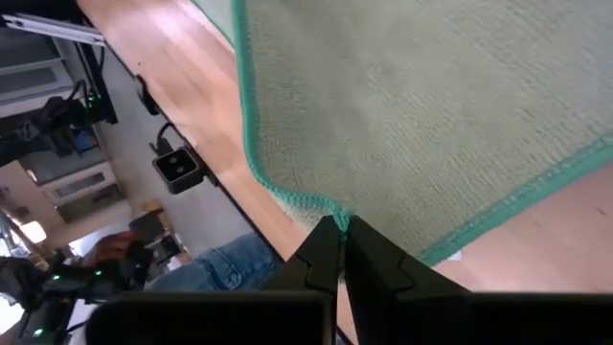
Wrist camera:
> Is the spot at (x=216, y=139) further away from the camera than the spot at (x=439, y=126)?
yes
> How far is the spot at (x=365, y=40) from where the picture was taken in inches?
5.5 inches
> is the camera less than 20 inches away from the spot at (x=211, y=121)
yes
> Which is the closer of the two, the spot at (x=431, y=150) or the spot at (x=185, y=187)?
the spot at (x=431, y=150)
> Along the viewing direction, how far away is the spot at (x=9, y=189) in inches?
170.1 inches
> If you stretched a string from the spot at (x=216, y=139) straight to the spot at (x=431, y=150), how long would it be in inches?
10.1 inches
